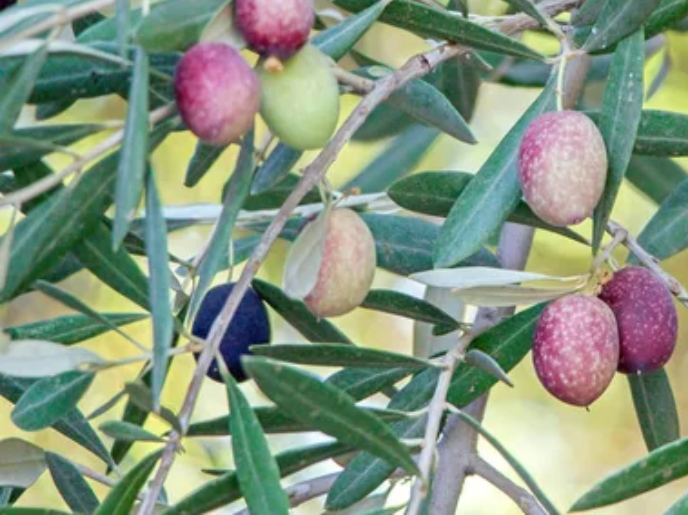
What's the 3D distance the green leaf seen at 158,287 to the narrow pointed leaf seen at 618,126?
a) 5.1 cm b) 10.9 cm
b) 10.9 cm
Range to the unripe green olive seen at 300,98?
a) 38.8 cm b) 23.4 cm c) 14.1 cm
a) 38.8 cm
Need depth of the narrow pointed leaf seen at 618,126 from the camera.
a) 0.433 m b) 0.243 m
a) 0.433 m
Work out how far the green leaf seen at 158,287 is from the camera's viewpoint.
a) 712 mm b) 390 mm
b) 390 mm
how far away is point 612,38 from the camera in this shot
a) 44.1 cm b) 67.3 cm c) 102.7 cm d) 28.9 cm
a) 44.1 cm
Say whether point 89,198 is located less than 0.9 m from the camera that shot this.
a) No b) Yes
b) Yes
